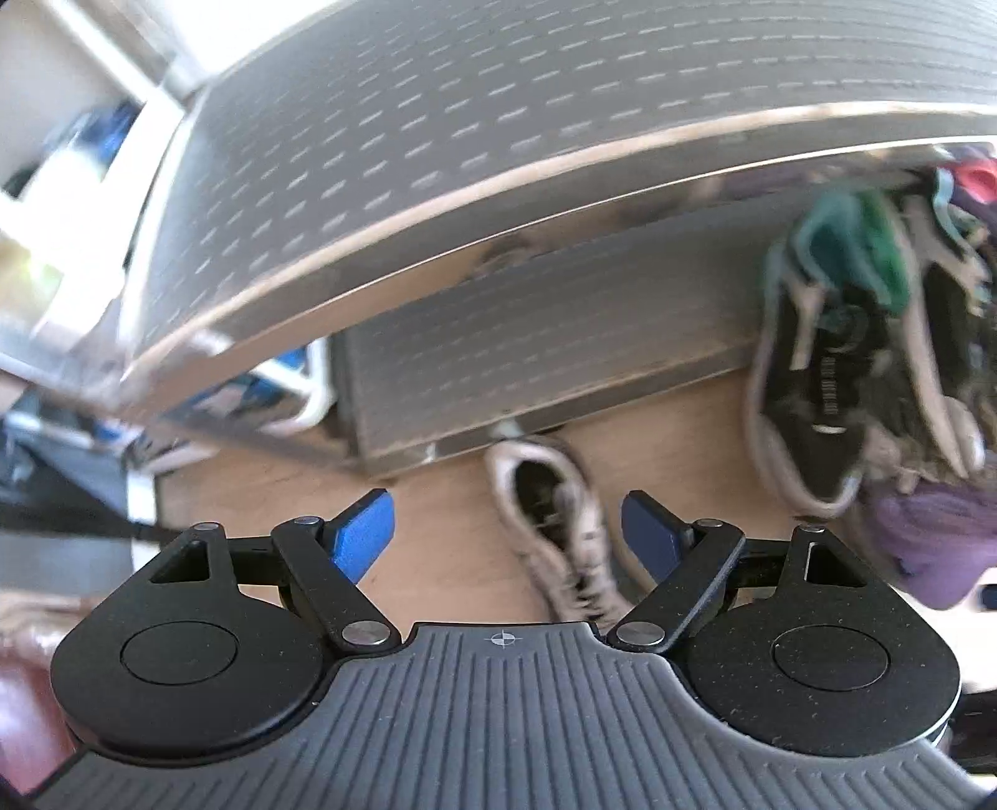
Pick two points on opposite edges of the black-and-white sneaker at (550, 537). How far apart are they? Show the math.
Physical size ≈ 7.1 cm
Opposite edges: (515, 550), (603, 518)
Size in pixels = √((603 − 515)² + (550 − 518)²) = 94 px
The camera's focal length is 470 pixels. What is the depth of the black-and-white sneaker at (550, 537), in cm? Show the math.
Depth = focal length × physical size / size in pixels = 470 × 7.1 / 94 = 35.5 cm
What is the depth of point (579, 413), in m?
0.398
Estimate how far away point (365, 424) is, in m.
0.434
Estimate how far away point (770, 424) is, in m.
0.303
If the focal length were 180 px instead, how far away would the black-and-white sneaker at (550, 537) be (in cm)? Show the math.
Depth = focal length × physical size / size in pixels = 180 × 7.1 / 94 = 13.6 cm
